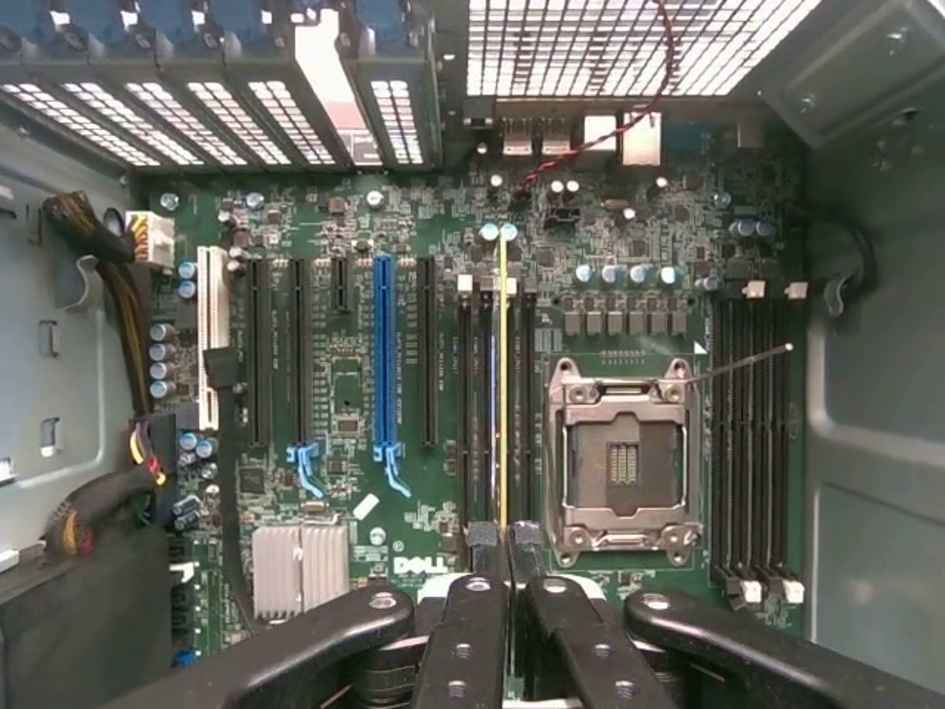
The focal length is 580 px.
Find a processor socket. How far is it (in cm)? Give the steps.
Location: (622, 436)
Edges: (623, 378), (623, 550)
Span in pixels = 550 - 378 = 172 px
Real span ≈ 8.4 cm
Distance from the camera = focal length × real span / span in pixels = 580 × 8.4 / 172 = 28.3 cm
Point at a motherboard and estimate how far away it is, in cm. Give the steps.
Location: (474, 346)
Edges: (157, 400), (802, 374)
Span in pixels = √((802 - 157)² + (400 - 374)²) = 646 px
Real span ≈ 32.2 cm
Distance from the camera = focal length × real span / span in pixels = 580 × 32.2 / 646 = 28.9 cm
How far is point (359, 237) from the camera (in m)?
0.287
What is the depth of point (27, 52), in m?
0.176
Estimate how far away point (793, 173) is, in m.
0.288
